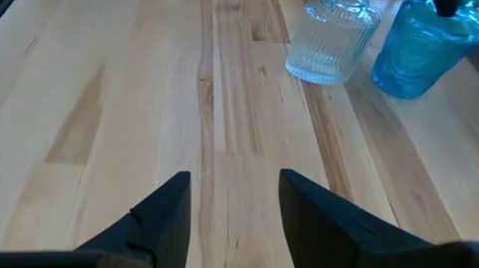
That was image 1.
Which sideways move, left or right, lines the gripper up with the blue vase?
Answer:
right
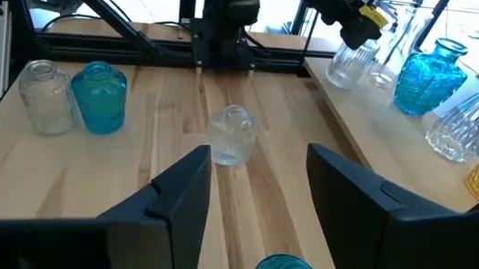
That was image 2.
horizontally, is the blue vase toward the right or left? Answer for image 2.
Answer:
left
